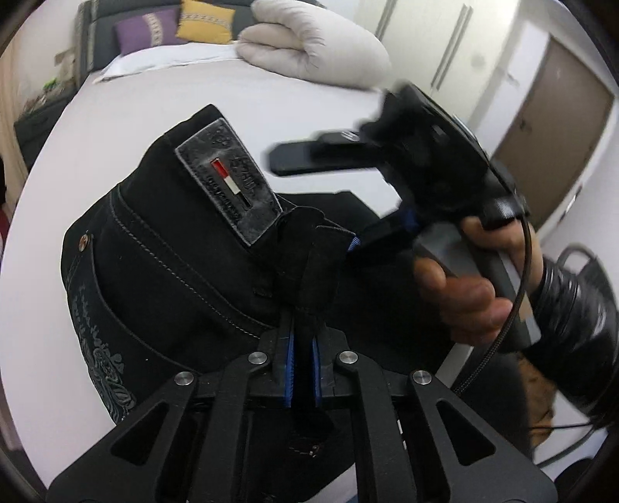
For point <141, 139> and point <385, 380>, how much farther from the camera is the first?

31.7 centimeters

What depth would a depth sensor at the camera report for point <123, 134>?

38.7 centimeters

Next: point <189, 93> or point <212, 382>, which is closer to the camera?

Point <212, 382>

Assess if point <261, 158> is at a larger distance from the camera than point <234, 76>. Yes or no?

No

